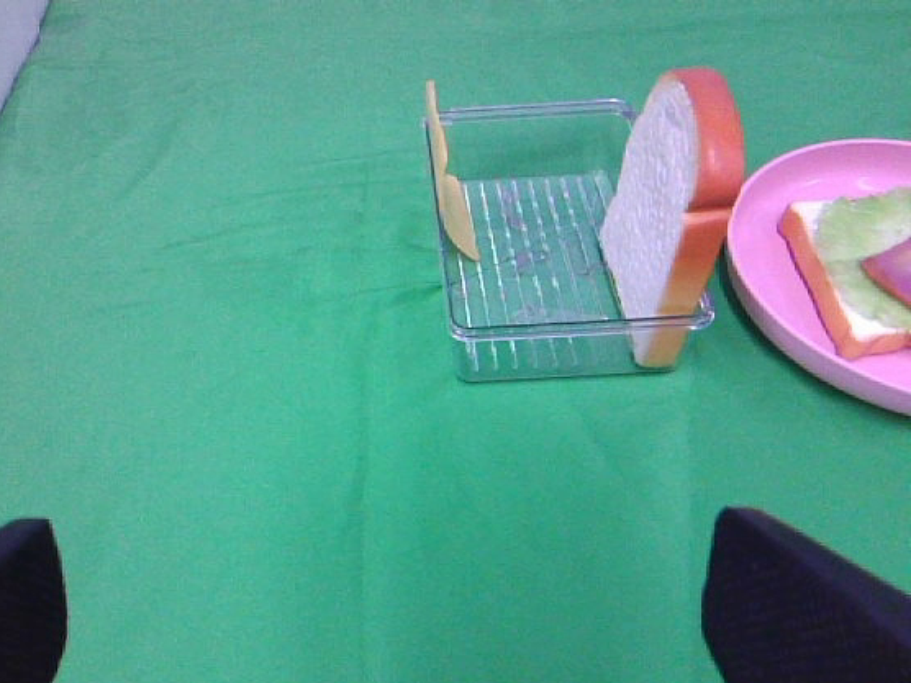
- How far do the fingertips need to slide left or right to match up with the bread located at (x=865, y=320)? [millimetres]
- 259 mm right
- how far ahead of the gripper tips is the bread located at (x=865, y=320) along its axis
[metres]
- 0.305 m
